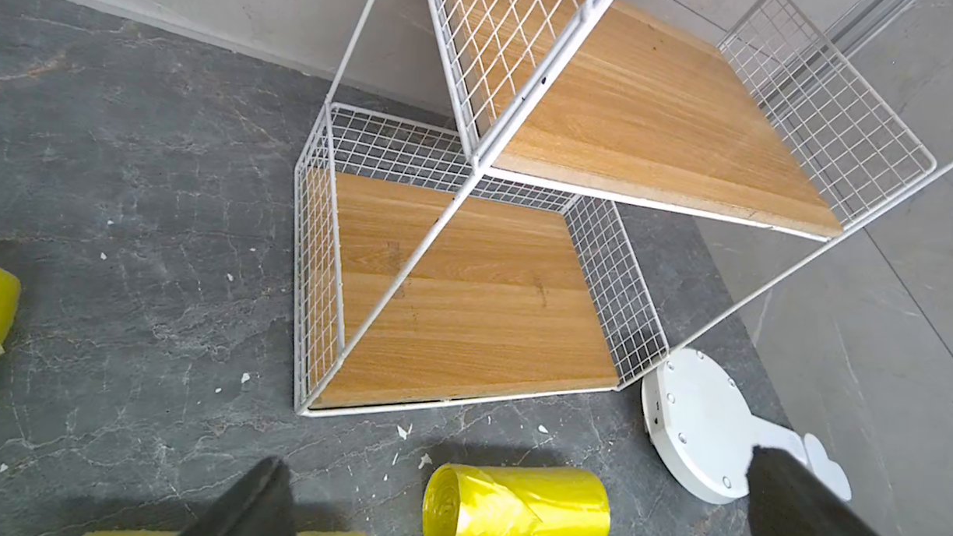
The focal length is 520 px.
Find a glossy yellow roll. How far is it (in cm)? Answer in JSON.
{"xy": [491, 510], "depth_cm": 32.5}
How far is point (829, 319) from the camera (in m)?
0.70
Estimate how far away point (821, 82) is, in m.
0.72
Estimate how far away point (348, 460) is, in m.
0.34
